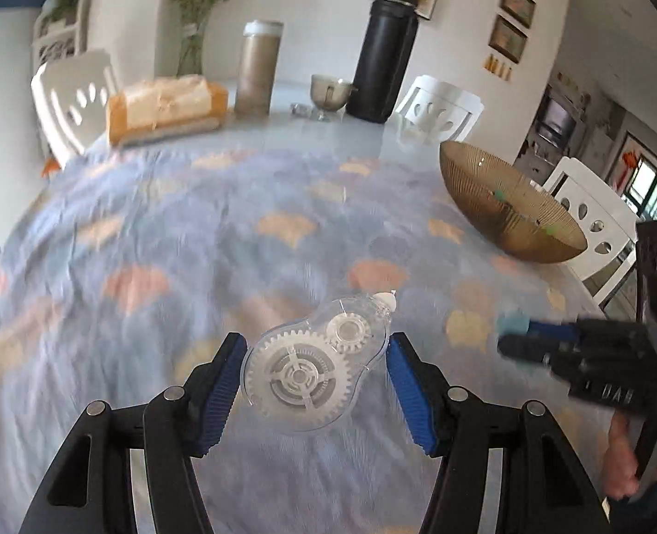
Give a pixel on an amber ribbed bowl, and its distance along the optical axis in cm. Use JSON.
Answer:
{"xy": [469, 178], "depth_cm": 27.7}

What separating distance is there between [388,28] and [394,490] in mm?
739

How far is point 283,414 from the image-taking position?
9.4 centimetres

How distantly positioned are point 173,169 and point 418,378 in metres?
0.326

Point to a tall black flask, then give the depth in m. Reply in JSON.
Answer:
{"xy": [383, 53], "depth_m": 0.500}

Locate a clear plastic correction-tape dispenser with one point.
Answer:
(312, 372)

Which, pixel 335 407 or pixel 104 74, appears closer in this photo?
pixel 335 407

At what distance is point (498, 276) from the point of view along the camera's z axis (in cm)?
28.2

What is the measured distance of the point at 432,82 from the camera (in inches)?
31.71

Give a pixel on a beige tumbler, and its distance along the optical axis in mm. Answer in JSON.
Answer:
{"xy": [257, 71], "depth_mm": 403}

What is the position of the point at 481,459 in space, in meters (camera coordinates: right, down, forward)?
(0.036, 0.044, 0.047)

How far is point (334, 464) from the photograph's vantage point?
0.404 feet

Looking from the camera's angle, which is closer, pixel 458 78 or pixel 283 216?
pixel 283 216

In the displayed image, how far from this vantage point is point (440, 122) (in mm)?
798

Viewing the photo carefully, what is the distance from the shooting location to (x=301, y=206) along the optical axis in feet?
0.923

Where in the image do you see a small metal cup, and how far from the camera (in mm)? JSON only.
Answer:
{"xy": [328, 92], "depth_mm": 574}

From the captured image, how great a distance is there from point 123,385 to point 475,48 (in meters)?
1.549

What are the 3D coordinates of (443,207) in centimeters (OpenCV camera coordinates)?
(15.9, -8.2, 36.5)

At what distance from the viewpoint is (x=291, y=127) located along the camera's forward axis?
1.529 ft

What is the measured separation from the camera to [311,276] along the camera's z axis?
21.7 cm

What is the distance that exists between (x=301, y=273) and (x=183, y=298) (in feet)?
0.294

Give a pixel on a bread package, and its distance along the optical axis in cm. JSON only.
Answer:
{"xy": [164, 106], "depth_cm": 31.5}

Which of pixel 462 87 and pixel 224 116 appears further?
pixel 462 87
